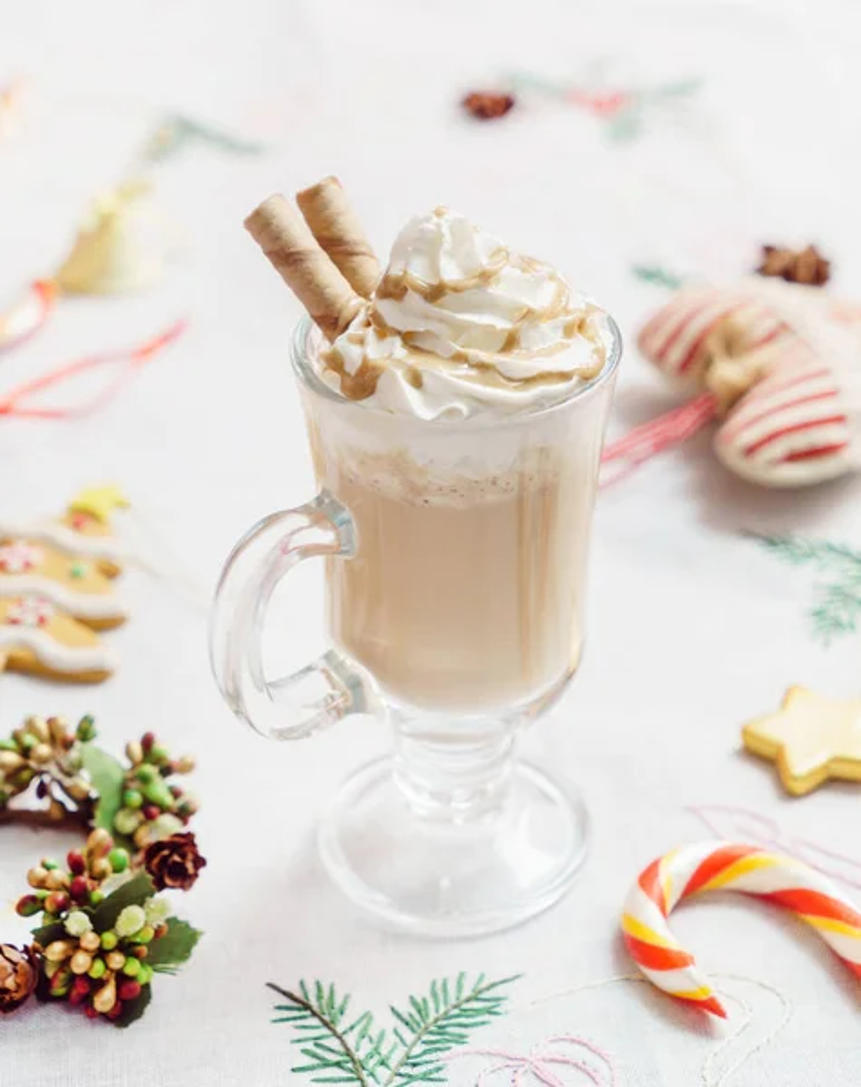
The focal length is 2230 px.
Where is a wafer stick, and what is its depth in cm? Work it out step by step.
Location: (303, 265)
Edges: (261, 203), (345, 327)
Apparent size = √((345 - 261)² + (327 - 203)²) = 150 px
Real size ≈ 3.6 cm
Depth = focal length · real size / apparent size = 2230 · 3.6 / 150 = 53.5 cm
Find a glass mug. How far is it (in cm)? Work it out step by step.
Location: (430, 642)
Edges: (425, 424), (446, 935)
Apparent size = √((446 - 425)² + (935 - 424)²) = 511 px
Real size ≈ 12.7 cm
Depth = focal length · real size / apparent size = 2230 · 12.7 / 511 = 55.4 cm
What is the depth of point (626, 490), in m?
0.75
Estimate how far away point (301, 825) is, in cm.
60.7
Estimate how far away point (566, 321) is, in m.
0.53
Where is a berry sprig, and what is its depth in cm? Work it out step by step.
Location: (104, 961)
Edges: (48, 999), (167, 910)
Apparent size = √((167 - 48)² + (999 - 910)²) = 149 px
Real size ≈ 3.6 cm
Depth = focal length · real size / apparent size = 2230 · 3.6 / 149 = 53.9 cm
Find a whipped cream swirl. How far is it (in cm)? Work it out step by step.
Location: (464, 328)
Edges: (323, 354), (606, 325)
Apparent size = √((606 - 323)² + (354 - 325)²) = 284 px
Real size ≈ 6.7 cm
Depth = focal length · real size / apparent size = 2230 · 6.7 / 284 = 52.6 cm
